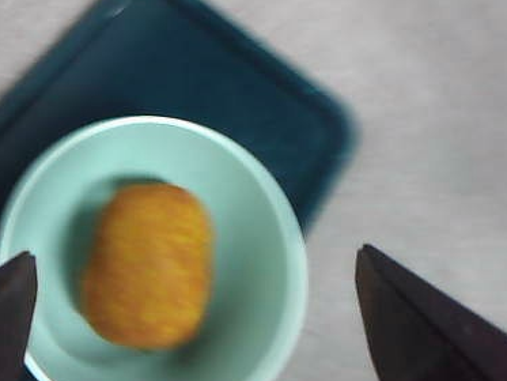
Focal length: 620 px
### Tell me the width of the brown-orange fruit @ 147,267 in the real world.
Options: 5.5 cm | 8.0 cm
5.5 cm

### Which has more distance from the camera: the teal-green bowl @ 258,336 or the dark rectangular plate @ 147,49?
Options: the teal-green bowl | the dark rectangular plate
the dark rectangular plate

